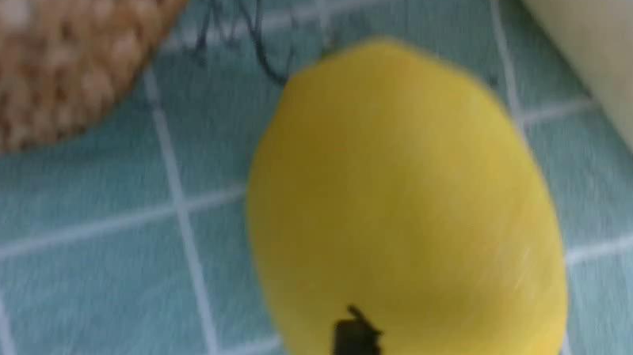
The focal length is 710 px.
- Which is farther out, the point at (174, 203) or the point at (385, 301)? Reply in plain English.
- The point at (174, 203) is the more distant one.
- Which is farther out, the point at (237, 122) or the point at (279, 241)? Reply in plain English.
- The point at (237, 122) is the more distant one.
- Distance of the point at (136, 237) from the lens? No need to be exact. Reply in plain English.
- Somewhere near 19 centimetres.
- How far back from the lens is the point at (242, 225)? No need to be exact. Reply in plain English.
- Roughly 20 centimetres from the viewpoint.
